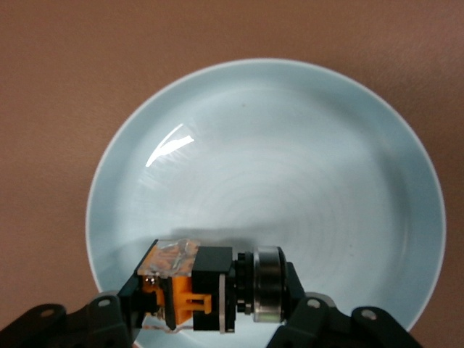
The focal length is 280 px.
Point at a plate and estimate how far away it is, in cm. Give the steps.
Position in the image: (254, 152)
Edge pixels: (99, 164), (443, 206)
Span in pixels = sqrt((443 - 99)^2 + (206 - 164)^2) = 347 px
Actual span ≈ 17.3 cm
Depth = focal length * actual span / span in pixels = 280 * 17.3 / 347 = 14.0 cm
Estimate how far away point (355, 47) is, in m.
0.146
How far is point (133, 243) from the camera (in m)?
0.162
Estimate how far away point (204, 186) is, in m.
0.156
